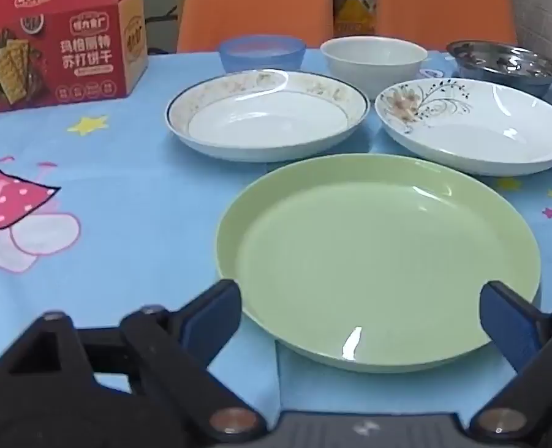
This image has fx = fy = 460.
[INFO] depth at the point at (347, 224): 28.7 cm
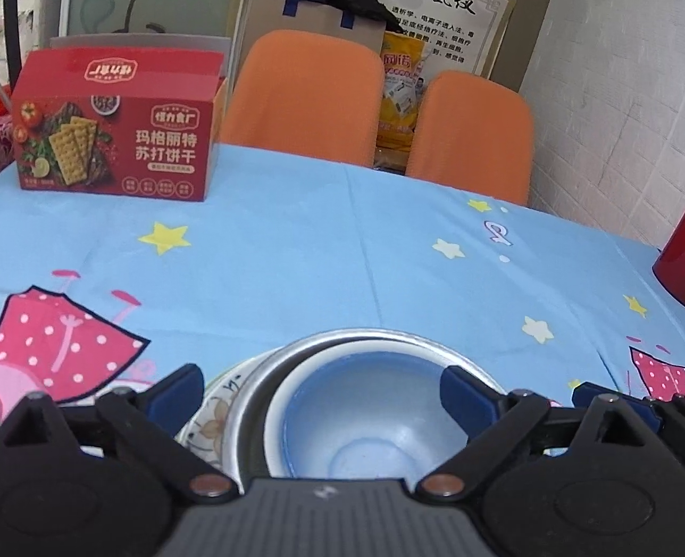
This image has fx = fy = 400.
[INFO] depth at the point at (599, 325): 39.4 cm
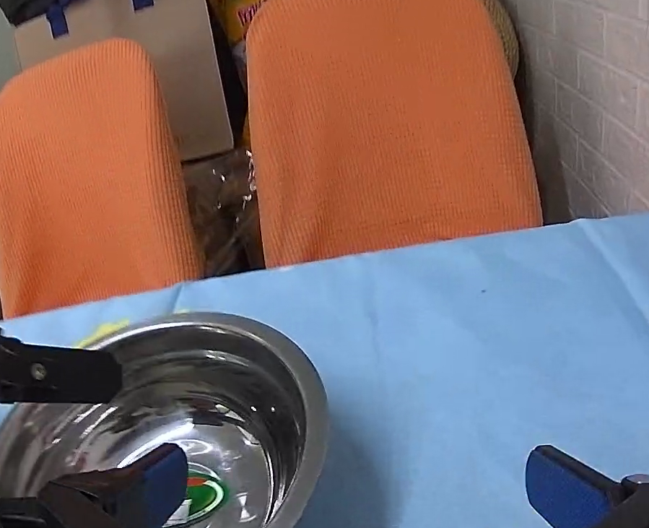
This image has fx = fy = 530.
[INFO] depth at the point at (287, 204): 75.0 cm
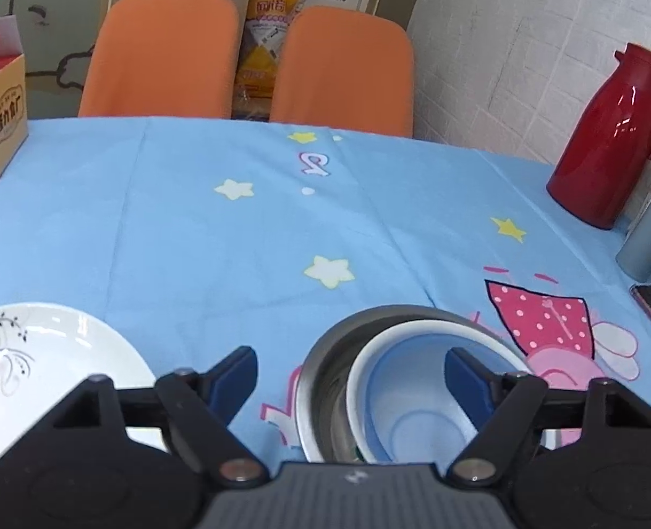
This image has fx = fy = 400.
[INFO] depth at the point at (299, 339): 26.0 cm
